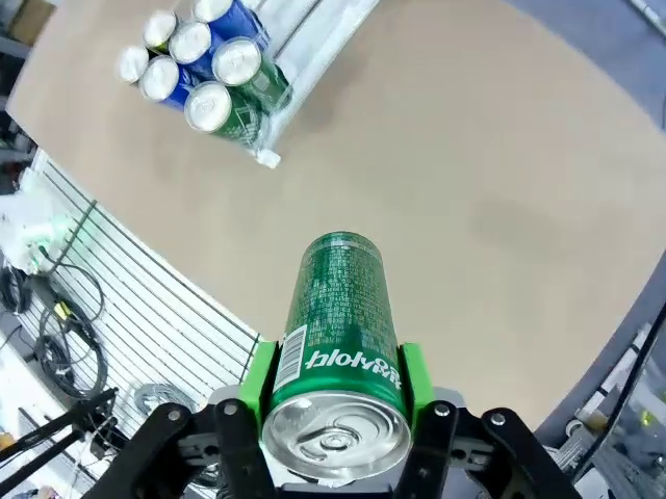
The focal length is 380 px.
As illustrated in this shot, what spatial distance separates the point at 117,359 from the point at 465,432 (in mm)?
840

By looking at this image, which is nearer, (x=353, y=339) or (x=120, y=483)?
(x=120, y=483)

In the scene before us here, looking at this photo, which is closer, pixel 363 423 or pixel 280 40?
pixel 363 423

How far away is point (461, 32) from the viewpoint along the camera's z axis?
41.3 cm

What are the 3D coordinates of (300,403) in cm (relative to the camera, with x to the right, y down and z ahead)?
(-0.9, 4.3, 10.4)

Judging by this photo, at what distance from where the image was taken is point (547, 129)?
1.346ft

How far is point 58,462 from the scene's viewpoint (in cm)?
76.7

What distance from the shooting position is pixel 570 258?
426mm

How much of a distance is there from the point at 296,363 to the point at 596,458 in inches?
59.99

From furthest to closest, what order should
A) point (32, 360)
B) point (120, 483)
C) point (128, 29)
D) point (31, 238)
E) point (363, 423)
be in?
point (32, 360), point (31, 238), point (128, 29), point (363, 423), point (120, 483)

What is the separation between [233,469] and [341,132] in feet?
1.425

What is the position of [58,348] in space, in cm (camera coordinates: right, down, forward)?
(-69.1, 23.0, 74.6)

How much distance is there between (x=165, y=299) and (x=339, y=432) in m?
0.661

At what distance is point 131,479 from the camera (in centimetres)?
7.1

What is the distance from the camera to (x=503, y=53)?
16.02 inches

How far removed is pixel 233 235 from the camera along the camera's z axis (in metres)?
0.498

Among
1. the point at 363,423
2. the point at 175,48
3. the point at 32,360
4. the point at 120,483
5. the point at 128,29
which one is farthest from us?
the point at 32,360

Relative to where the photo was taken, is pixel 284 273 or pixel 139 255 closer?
pixel 284 273

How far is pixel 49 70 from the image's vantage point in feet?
1.719

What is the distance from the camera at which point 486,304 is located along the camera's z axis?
45.4 centimetres

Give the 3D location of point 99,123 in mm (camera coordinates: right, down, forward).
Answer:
(-392, -226, 515)

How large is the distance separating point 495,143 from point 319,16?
0.291 metres

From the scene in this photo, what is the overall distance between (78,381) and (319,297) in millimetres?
930
